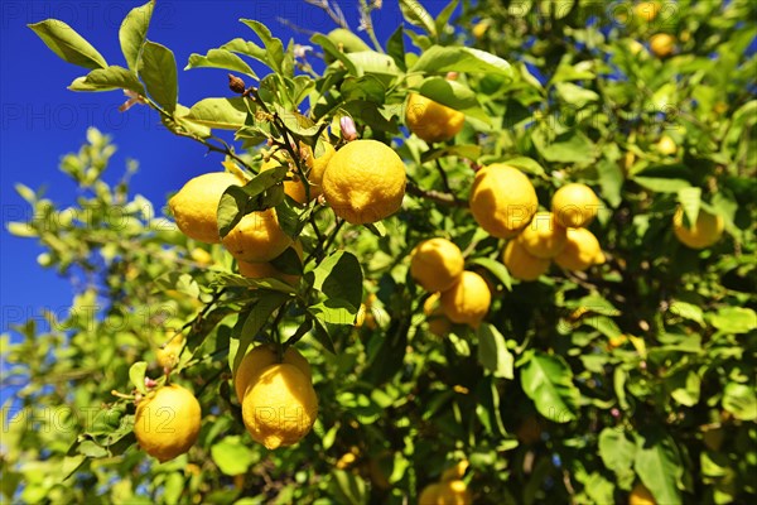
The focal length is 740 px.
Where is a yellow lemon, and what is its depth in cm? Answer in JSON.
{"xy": [279, 407], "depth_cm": 60.9}
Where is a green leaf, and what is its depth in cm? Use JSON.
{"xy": [459, 61], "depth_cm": 71.9}
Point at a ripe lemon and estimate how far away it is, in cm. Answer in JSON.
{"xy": [365, 182], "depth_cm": 57.6}
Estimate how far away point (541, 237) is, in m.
0.87
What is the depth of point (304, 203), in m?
0.67
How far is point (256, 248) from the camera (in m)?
0.62
